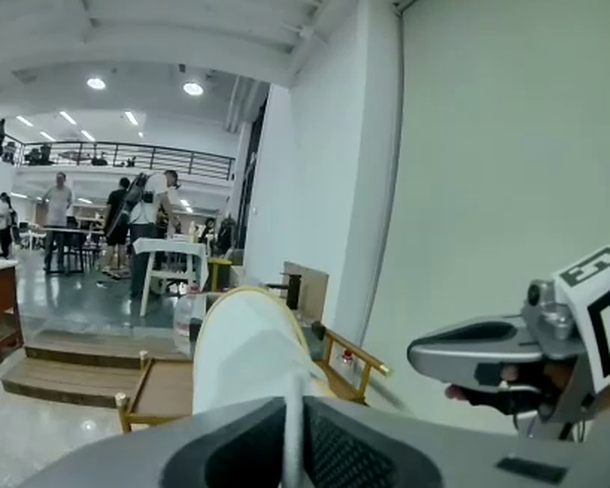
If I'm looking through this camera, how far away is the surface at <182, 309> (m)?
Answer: approx. 1.506 metres
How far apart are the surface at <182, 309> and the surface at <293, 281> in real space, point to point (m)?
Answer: approx. 1.029 metres
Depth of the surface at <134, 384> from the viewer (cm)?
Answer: approx. 107.0 centimetres
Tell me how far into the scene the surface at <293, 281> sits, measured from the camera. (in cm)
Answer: approx. 104.9 centimetres
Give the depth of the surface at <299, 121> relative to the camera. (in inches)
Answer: approx. 66.3 inches
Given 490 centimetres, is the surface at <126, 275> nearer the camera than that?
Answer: yes
